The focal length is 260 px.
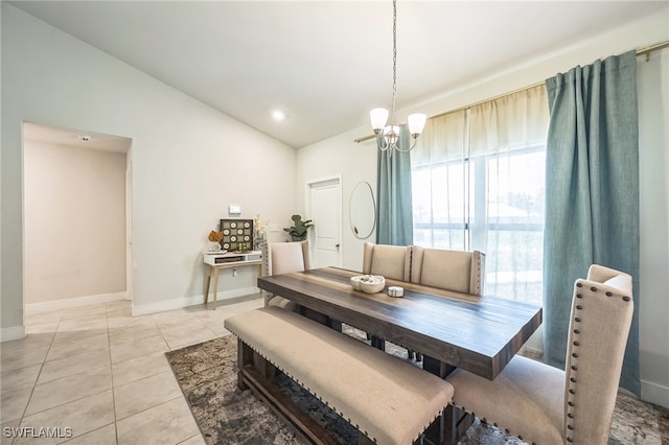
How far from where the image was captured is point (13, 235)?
2785 millimetres

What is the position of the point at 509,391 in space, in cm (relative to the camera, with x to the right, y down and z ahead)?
(81, 78, 120)

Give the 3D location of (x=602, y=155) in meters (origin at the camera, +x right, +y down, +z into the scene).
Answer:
(2.06, -0.52, 2.00)

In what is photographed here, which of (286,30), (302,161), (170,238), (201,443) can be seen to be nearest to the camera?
(201,443)

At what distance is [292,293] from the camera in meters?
1.92

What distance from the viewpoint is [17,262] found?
110 inches

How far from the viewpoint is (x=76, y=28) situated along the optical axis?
2.93 metres

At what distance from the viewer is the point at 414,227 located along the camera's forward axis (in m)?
3.20

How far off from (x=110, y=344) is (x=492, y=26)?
15.0 feet

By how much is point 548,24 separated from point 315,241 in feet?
13.0

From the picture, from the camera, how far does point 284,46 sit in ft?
8.71

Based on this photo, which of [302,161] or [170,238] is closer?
[170,238]

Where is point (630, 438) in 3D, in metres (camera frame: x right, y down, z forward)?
(1.72, 1.25, 1.52)

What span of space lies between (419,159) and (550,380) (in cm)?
243

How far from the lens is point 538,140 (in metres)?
2.33

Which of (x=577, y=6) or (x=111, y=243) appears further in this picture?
(x=111, y=243)

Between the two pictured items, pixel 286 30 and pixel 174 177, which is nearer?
pixel 286 30

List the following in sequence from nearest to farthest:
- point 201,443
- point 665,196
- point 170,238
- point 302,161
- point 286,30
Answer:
1. point 201,443
2. point 665,196
3. point 286,30
4. point 170,238
5. point 302,161

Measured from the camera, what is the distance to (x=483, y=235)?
2650 millimetres

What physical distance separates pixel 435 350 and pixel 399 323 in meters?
0.21

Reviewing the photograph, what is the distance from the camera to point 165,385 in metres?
2.00

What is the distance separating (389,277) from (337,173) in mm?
2311

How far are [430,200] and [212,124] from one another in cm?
348
